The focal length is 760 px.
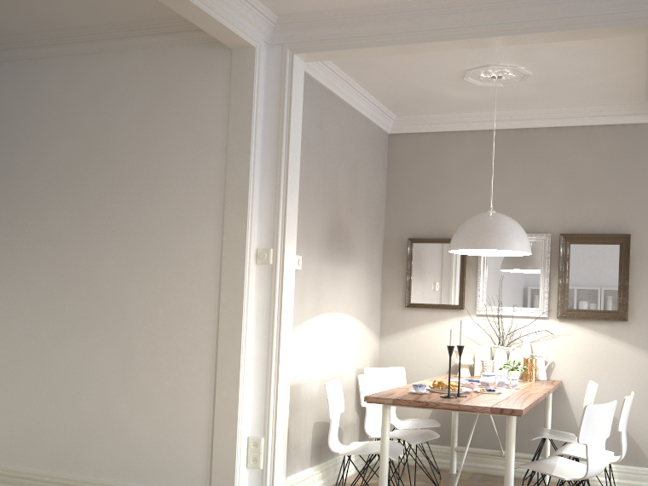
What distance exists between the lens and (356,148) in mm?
5604

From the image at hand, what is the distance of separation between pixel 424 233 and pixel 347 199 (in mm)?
922

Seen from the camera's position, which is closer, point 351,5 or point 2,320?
point 351,5

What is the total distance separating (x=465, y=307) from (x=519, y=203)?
0.91 meters

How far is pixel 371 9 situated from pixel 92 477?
3034 mm

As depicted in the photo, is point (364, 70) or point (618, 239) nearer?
point (364, 70)

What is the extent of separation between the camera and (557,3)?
12.0 ft

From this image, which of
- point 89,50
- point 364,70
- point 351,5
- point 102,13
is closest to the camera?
point 351,5

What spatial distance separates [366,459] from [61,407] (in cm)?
235

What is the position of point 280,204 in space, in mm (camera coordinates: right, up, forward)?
(-235, 211, 4191)

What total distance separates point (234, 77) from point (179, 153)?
0.53 m

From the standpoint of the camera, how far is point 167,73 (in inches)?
174

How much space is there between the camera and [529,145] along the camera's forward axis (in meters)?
5.80

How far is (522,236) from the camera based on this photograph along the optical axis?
15.4 ft

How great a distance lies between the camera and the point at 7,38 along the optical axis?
15.7ft

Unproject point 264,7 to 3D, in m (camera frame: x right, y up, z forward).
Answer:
(-0.31, 1.23, 4.07)

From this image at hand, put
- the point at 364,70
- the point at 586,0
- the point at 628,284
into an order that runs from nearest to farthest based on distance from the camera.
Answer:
the point at 586,0 → the point at 364,70 → the point at 628,284

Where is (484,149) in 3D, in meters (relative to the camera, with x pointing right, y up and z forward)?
(1.26, 0.73, 5.94)

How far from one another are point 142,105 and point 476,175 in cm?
270

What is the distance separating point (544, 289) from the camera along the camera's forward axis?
562 centimetres

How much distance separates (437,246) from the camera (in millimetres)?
6002

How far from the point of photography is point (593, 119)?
5599 mm

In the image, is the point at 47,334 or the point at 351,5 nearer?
the point at 351,5
